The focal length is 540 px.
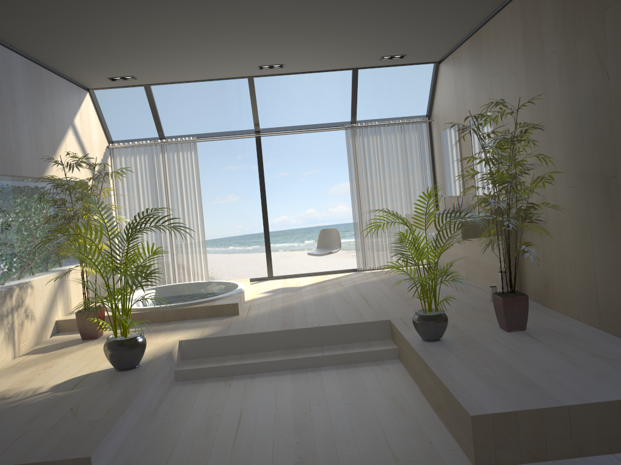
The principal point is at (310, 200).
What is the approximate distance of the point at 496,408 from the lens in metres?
2.67

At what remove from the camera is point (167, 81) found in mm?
6823

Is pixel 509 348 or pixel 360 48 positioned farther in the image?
pixel 360 48

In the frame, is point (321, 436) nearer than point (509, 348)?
Yes

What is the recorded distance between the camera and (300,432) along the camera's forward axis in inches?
127

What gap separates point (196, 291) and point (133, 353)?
3091mm

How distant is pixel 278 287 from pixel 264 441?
3.82 m

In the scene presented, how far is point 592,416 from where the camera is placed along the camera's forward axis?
8.69 feet

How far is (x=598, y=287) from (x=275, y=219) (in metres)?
14.4

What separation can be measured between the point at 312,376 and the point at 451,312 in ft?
4.69

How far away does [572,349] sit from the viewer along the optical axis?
3.47 meters

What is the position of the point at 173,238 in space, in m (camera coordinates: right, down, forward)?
(-1.91, 0.54, 7.49)

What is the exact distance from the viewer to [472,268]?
6077 millimetres

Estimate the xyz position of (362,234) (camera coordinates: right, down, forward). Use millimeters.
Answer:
(739, 484, 7562)

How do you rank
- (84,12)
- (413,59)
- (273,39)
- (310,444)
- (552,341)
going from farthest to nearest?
(413,59) → (273,39) → (84,12) → (552,341) → (310,444)

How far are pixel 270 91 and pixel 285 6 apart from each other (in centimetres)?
1352

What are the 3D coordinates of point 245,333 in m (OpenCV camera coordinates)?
(-0.57, 1.16, 4.67)

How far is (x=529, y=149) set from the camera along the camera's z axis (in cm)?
471

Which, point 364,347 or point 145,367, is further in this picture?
point 364,347

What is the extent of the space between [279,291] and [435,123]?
3185 mm

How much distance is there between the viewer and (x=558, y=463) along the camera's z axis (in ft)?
8.57

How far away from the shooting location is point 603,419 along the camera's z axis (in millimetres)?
2651

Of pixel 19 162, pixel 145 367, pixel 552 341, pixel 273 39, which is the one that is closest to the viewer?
pixel 552 341
